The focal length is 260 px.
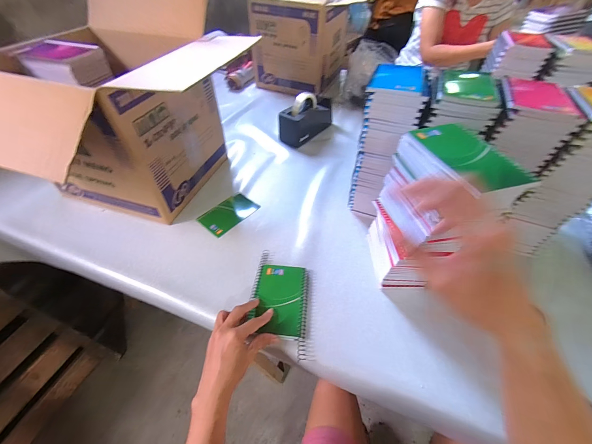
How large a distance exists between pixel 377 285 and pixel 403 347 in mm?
108

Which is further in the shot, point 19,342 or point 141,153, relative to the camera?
point 19,342

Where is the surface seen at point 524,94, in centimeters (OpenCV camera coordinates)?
(38.0, -21.2, 43.2)

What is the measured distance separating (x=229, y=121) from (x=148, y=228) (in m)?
0.45

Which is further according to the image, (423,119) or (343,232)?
(343,232)

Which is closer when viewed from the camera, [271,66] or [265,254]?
[265,254]

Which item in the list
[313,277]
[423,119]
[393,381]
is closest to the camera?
[393,381]

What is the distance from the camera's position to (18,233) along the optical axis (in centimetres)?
55.7

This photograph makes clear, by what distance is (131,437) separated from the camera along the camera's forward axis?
938 millimetres

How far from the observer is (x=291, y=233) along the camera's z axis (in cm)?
55.8

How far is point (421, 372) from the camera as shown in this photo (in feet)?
1.28

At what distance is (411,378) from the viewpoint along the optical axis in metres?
0.38

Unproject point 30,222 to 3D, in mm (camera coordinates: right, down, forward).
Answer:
(-588, 2, 575)

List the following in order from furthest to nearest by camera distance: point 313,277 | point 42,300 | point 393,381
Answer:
point 42,300, point 313,277, point 393,381

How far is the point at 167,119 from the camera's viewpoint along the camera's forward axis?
488 mm

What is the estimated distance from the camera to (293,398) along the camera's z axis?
101.0cm

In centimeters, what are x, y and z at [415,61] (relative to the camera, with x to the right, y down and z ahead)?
(54.4, -73.4, 118.5)

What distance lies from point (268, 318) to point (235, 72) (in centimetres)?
98.3

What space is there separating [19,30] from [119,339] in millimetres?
1175

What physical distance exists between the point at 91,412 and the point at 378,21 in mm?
2532

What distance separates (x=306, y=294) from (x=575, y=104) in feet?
1.64

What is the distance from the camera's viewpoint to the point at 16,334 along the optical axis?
849 mm

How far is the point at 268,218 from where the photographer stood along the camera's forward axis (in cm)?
58.9
